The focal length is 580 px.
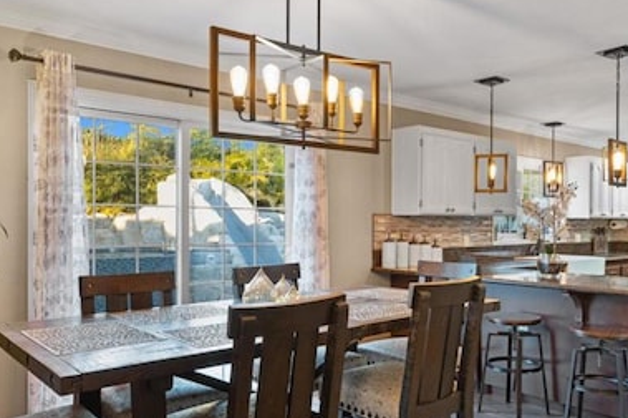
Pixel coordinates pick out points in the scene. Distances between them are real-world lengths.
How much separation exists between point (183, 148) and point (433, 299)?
2.66 m

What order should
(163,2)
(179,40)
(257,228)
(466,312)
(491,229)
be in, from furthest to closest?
(491,229)
(257,228)
(179,40)
(163,2)
(466,312)

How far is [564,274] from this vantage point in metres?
4.15

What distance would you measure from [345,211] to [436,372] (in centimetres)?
301

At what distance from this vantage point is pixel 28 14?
3.48 m

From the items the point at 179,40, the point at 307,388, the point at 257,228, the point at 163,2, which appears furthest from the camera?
the point at 257,228

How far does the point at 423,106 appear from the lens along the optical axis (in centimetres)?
590

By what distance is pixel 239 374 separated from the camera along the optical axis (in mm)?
1691

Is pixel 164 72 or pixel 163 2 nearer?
pixel 163 2

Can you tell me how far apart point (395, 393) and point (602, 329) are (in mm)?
1947

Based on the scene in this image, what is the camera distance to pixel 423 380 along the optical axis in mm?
2225

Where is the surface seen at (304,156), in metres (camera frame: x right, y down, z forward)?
(-0.08, -0.42, 4.78)

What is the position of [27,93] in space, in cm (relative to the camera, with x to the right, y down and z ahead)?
(-169, -68, 354)

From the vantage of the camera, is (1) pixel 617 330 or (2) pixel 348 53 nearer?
(1) pixel 617 330

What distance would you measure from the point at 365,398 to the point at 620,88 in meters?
4.19

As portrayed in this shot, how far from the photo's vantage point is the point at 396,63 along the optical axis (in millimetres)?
4484

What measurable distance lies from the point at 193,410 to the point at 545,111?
17.8 ft

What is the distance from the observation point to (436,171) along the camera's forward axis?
18.3 ft

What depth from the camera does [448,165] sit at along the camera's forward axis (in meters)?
5.71

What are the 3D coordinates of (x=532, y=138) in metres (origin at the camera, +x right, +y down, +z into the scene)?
(2.84, -0.91, 7.44)

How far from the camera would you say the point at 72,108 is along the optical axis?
355 cm

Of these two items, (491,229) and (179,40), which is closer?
(179,40)

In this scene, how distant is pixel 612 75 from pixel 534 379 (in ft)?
8.39
